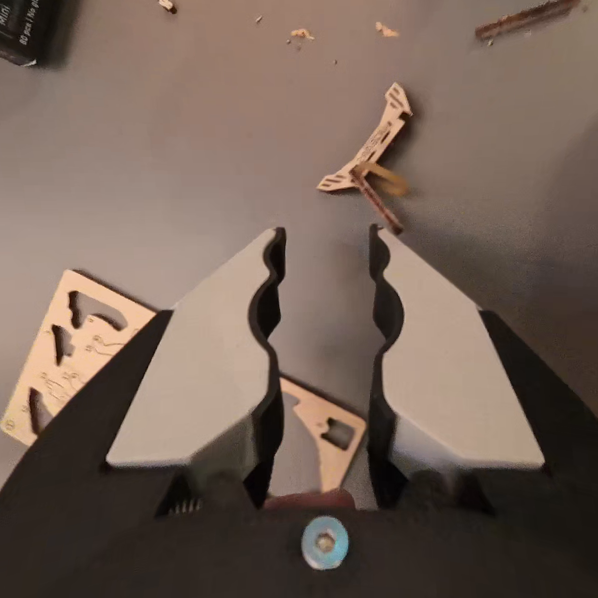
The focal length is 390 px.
How far off is the grey table @ (190,129) from whoever took this picture in metres?
=> Roughly 0.191 m.
How far off is the surface at (370,208) from whoever took this picture in metres?
=> Roughly 0.173 m.
How far off is the surface at (492,526) from whoever took this picture in metres?
=> Roughly 0.051 m.
How far off is the surface at (373,458) from whoever took this picture in metres?
=> Roughly 0.177 m.
How far off is the surface at (351,104) from whoever took this picture in metres?
=> Roughly 0.172 m.
How far off is the surface at (299,490) from whoever took this picture in metres?
=> Roughly 0.187 m.
